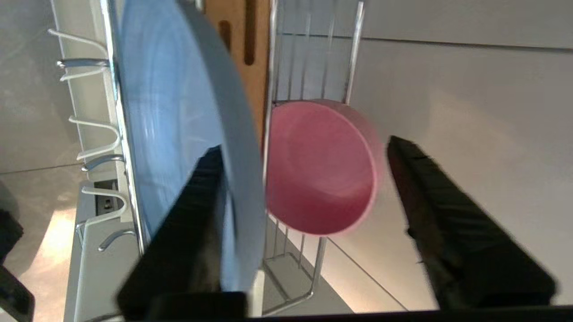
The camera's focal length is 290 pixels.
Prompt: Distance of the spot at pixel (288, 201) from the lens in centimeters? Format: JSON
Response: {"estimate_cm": 26.6}

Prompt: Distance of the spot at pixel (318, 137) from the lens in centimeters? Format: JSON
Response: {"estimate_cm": 25.4}

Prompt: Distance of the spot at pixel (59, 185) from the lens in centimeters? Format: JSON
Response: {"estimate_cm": 66.6}

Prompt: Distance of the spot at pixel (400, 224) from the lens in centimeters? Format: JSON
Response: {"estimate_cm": 35.8}

